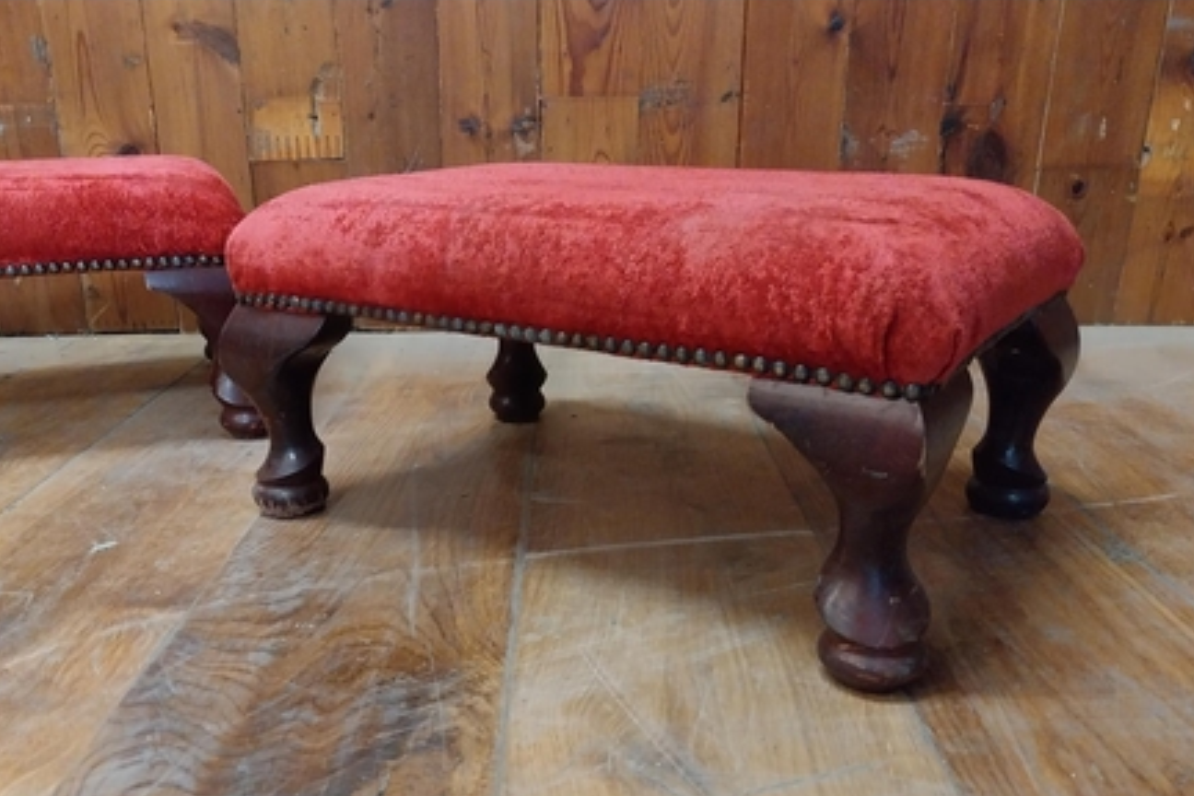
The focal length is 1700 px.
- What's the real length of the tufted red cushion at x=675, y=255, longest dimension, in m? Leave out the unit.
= 0.399
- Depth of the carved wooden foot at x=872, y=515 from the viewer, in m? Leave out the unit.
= 0.772
